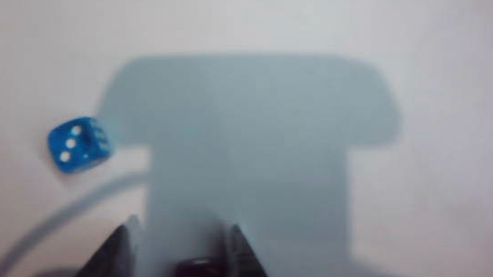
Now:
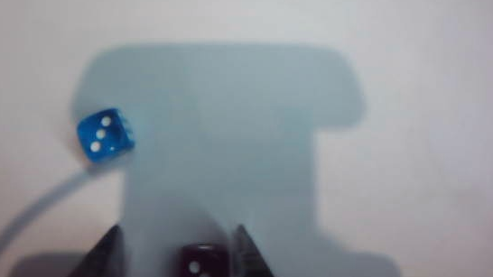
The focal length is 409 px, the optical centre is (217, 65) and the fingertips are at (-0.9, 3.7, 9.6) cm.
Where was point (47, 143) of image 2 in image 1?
[21, 152]
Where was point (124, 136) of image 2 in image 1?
[95, 146]
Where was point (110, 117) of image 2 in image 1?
[81, 126]
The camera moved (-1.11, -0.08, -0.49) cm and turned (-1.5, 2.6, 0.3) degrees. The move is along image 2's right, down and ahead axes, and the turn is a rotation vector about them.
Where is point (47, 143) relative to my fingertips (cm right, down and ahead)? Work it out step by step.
Match in image 1: (21, 152)
Lens distortion: small
Corrected for the turn = (21, 152) rotated by (1.5, -2.6, -0.3) degrees = (-1, 144)
Disparity in x = -1 - 47 = -48 px
Pixels from centre = -1 - 217 = -218 px
Depth = (focal length × move right - pixels from centre × move ahead) / disparity = (409 × (-1.11) - (-218) × (-0.49)) / (-48) = (-453.99 - 106.82) / (-48) = -560.81 / (-48) = 11.7 cm
Right of the camera = (x - centre x) × depth / focal length = (47 - 217) × 11.7 / 409 = -4.9 cm
Down from the camera = (y - centre y) × depth / focal length = (143 - 65) × 11.7 / 409 = 2.2 cm
Offset = (right, down, depth) - fingertips = (-4.9, 2.2, 11.7) - (-0.9, 3.7, 9.6) = (-4.0, -1.5, 2.1) cm
Would the fingertips close on that exact spot? no
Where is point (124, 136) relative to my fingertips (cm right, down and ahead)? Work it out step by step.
Match in image 1: (95, 146)
Lens distortion: small
Corrected for the turn = (95, 146) rotated by (1.5, -2.6, -0.3) degrees = (76, 137)
Disparity in x = 76 - 124 = -48 px
Pixels from centre = 76 - 217 = -141 px
Depth = (focal length × move right - pixels from centre × move ahead) / disparity = (409 × (-1.11) - (-141) × (-0.49)) / (-48) = (-453.99 - 69.09) / (-48) = -523.08 / (-48) = 10.9 cm
Right of the camera = (x - centre x) × depth / focal length = (124 - 217) × 10.9 / 409 = -2.5 cm
Down from the camera = (y - centre y) × depth / focal length = (136 - 65) × 10.9 / 409 = 1.9 cm
Offset = (right, down, depth) - fingertips = (-2.5, 1.9, 10.9) - (-0.9, 3.7, 9.6) = (-1.6, -1.8, 1.3) cm
Would the fingertips close on that exact spot? no
